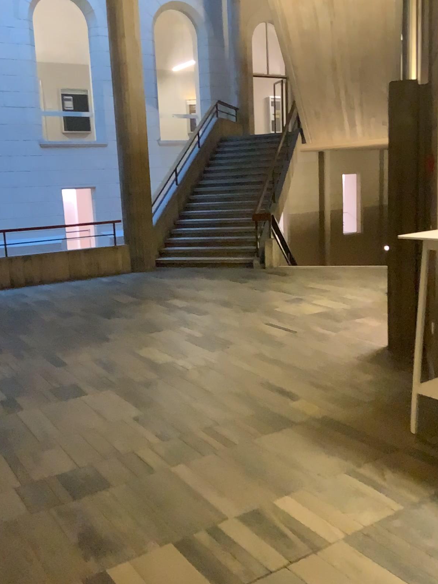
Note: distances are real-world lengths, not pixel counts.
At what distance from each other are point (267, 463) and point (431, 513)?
867 millimetres

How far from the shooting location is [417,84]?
4.16 meters

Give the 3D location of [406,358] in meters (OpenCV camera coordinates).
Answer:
(1.51, 0.54, 4.83)

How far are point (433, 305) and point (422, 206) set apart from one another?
3.79ft

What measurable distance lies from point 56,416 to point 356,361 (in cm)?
241

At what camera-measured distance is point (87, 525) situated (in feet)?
8.90

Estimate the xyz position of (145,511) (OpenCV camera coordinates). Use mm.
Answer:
(-348, 1034, 2812)

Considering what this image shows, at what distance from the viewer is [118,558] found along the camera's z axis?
8.11 feet

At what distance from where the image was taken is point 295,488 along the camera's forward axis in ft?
9.78

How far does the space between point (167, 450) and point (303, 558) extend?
1194mm

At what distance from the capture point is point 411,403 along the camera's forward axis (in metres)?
3.55

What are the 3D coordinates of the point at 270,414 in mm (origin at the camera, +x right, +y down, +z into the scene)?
(335, 798, 3902)

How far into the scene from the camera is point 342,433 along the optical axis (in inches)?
141

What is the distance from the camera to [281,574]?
234 cm

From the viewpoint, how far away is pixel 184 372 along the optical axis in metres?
4.76

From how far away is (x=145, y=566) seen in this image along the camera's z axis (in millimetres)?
2414

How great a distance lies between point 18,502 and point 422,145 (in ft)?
11.5
